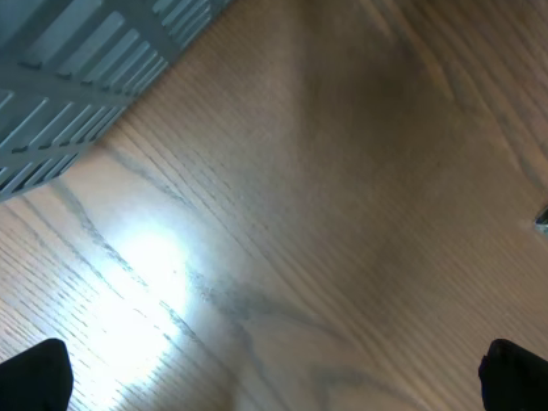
**How far is point (322, 226) located from point (477, 59)? In cm, please. Number only.**
16.3

**how far apart point (138, 218) and point (49, 301)
In cm, please. Number only.**
9.4

**What is the distance between the camera and point (138, 218)? In cm, please. Number only.**
31.1

**Let me know the depth of point (243, 331). In cm, please. Number only.**
32.5

**How far from point (243, 331) is point (409, 244)? In cm, please. Number only.**
14.2

**Camera distance of point (49, 301)? In cm, please. Number only.**
31.6

